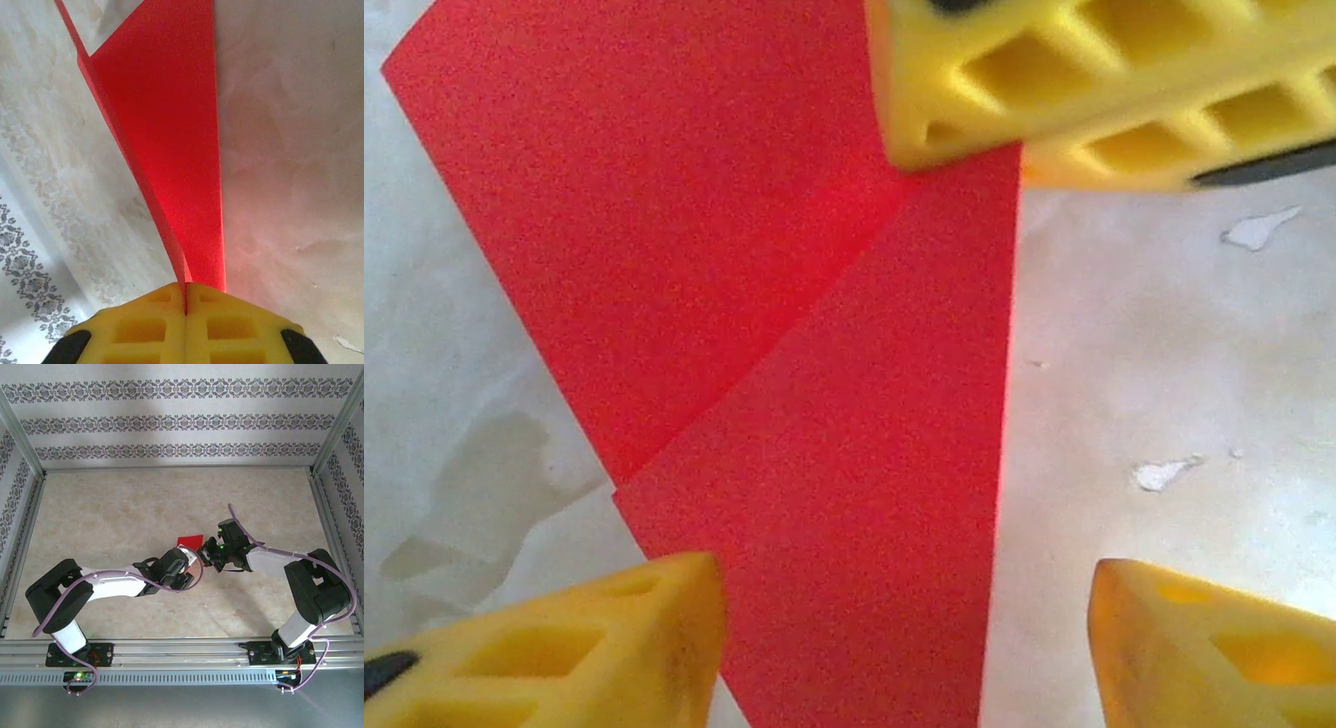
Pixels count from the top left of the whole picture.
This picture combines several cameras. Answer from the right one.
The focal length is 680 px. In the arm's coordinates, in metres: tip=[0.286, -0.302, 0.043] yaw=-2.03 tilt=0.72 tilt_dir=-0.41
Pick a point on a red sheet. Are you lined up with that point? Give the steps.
Red sheet: at (742, 254)
Spot straight below the gripper: (912, 576)
Gap right in the image ~ -0.032 m
Gap up in the image ~ 0.059 m
Image right, in the arm's axes = (cos(yaw), sin(yaw)) = (cos(-2.03), sin(-2.03)) = (-0.443, -0.896)
Image up, in the arm's axes = (-sin(yaw), cos(yaw)) = (0.896, -0.443)
Move = gap right * image right + gap up * image up = -0.032 * (-0.443, -0.896) + 0.059 * (0.896, -0.443) = (0.067, 0.003) m
New position = tip + move = (0.286, -0.302) + (0.067, 0.003) = (0.353, -0.299) m
Length of the move = sqrt(0.067**2 + 0.003**2) = 0.067 m
Lined up (within 0.02 m)? 0.067 >= 0.02, so no
